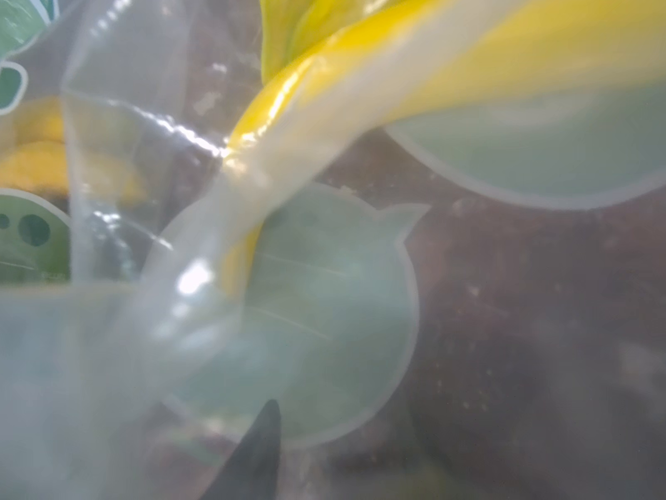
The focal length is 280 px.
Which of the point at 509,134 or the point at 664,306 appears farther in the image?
the point at 509,134

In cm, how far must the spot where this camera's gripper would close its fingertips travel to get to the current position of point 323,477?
3.3

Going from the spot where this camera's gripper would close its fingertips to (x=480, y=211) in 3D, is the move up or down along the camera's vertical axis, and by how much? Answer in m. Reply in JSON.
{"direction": "up", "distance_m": 0.065}

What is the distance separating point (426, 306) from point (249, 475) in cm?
7.5

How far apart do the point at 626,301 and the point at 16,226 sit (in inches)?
10.56

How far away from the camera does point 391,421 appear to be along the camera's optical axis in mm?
103

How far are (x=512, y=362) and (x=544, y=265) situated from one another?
3.3cm

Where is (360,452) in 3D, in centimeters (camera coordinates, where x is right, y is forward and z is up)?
(1.0, 10.5, -7.1)

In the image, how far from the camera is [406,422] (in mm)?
81

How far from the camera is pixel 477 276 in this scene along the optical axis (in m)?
0.10

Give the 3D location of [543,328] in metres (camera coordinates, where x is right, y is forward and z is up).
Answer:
(0.071, 0.093, -0.025)

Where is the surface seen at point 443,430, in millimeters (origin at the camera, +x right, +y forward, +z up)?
(39, 97, -59)

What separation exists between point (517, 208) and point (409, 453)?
0.09 m

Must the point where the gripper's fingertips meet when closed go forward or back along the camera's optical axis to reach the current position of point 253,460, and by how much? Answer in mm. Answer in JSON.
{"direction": "back", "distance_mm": 26}

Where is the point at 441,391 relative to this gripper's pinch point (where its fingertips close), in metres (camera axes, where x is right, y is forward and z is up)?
(0.037, 0.005, 0.004)

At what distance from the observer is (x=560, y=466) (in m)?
0.09

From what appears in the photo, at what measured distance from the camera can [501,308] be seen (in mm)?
98

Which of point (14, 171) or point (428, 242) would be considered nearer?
point (428, 242)

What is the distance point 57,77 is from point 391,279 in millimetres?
214

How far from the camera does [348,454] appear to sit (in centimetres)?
10.6

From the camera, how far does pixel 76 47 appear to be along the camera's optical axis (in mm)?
166

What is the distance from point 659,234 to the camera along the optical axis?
3.42 inches

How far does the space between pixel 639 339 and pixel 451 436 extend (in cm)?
6.4

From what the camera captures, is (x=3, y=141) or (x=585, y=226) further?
(x=3, y=141)

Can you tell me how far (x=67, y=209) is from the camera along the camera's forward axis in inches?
5.94

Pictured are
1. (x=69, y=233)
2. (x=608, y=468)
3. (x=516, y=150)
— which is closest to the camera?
(x=608, y=468)

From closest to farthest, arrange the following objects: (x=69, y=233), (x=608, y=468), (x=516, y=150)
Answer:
(x=608, y=468), (x=516, y=150), (x=69, y=233)
